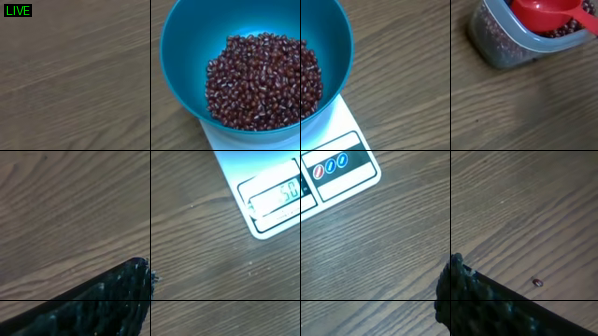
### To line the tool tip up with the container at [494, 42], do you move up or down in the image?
up

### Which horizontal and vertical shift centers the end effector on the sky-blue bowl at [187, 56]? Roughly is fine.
11 cm to the left, 4 cm up

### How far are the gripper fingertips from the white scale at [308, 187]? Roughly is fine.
22 cm

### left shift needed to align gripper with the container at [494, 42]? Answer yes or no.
no

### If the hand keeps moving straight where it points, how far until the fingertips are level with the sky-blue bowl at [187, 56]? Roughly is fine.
24 cm

